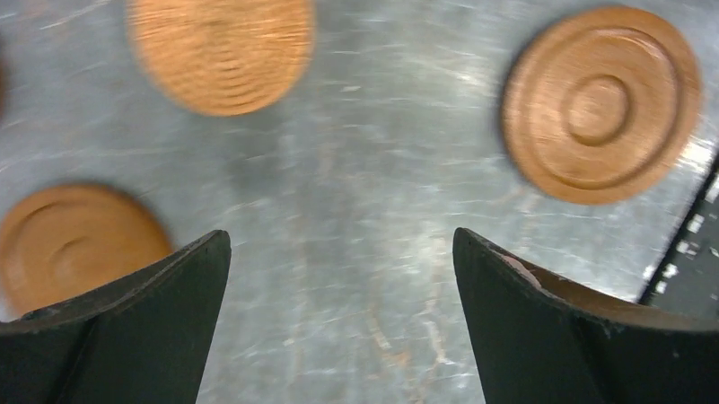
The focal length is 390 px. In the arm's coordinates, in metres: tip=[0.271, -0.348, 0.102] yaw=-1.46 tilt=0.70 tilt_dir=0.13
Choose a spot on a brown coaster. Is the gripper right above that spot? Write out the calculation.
Brown coaster: pixel (600, 107)
Spot straight below the gripper: (343, 193)
Offset right in the picture: about 0.150 m
Offset up in the picture: about 0.051 m
Picture right, in the arm's axes = (cos(yaw), sin(yaw)) = (cos(-1.46), sin(-1.46)) = (0.111, -0.994)
Picture up, in the arm's axes = (-sin(yaw), cos(yaw)) = (0.994, 0.111)
Move = offset right * picture right + offset up * picture up = 0.150 * (0.111, -0.994) + 0.051 * (0.994, 0.111) = (0.067, -0.143) m
Goal = tip + move = (0.271, -0.348) + (0.067, -0.143) = (0.338, -0.491) m
Length of the move = sqrt(0.067^2 + (-0.143)^2) = 0.158 m
Lined up (within 0.02 m)? 0.158 >= 0.02, so no
